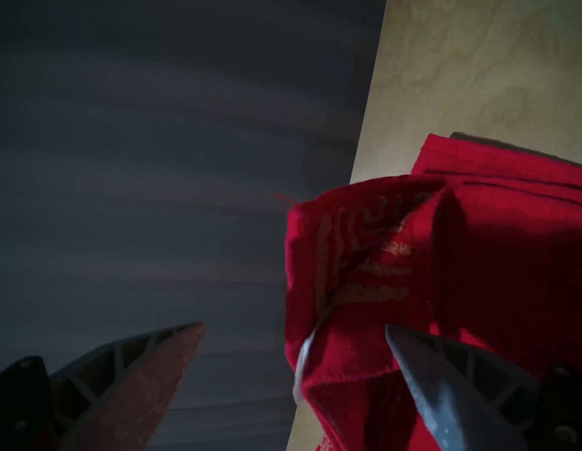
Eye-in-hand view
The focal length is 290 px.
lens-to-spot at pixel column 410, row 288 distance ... 12 cm
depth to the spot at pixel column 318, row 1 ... 65 cm
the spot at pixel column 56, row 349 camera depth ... 67 cm
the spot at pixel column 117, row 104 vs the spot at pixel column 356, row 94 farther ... The spot at pixel column 356, row 94
